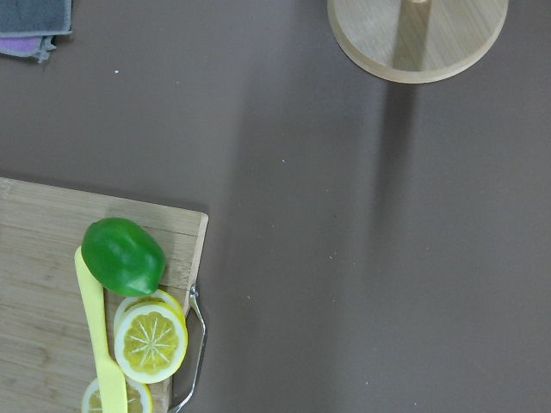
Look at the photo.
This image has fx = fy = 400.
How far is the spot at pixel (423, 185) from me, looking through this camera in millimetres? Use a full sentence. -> The spot at pixel (423, 185) sits 330 mm from the camera.
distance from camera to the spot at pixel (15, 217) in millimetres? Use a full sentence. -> The picture puts the spot at pixel (15, 217) at a depth of 353 mm.
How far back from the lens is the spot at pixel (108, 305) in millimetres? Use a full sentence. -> In this image, the depth of the spot at pixel (108, 305) is roughly 330 mm.
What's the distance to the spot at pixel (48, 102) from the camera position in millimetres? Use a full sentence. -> The spot at pixel (48, 102) sits 381 mm from the camera.
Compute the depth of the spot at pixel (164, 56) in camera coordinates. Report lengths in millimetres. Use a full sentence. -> The depth of the spot at pixel (164, 56) is 373 mm.
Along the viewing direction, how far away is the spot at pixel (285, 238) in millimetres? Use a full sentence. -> From the lens, the spot at pixel (285, 238) is about 338 mm away.
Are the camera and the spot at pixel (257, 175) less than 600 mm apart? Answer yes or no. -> Yes
